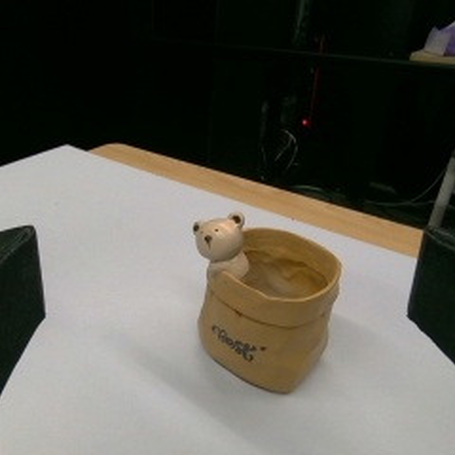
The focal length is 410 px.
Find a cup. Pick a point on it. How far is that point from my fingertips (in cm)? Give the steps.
Where the fingertips would meet: pixel (220, 251), depth: about 11.2 cm
Cup: pixel (272, 309), depth: about 21.9 cm
Ahead = object depth - fingertip depth = 21.9 - 11.2 = 10.7 cm
Right of the fingertips: about 3.6 cm
Down from the fingertips: about 3.7 cm
Total distance = sqrt(ahead^2 + right^2 + down^2) = sqrt(10.7^2 + 3.6^2 + 3.7^2) = 11.9 cm
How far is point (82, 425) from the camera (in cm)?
23.8
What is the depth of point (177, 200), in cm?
48.9
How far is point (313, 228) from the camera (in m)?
0.429
